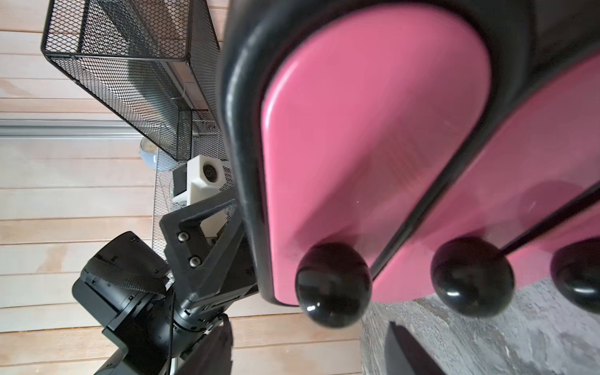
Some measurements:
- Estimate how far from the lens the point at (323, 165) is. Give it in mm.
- around 66 mm
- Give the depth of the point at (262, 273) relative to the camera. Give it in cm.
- around 11.8 cm
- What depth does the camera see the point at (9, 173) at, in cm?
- around 70.2 cm
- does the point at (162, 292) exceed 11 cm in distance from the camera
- yes
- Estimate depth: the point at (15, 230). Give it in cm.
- around 68.2 cm
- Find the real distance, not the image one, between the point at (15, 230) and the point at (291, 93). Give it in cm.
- around 94.2 cm
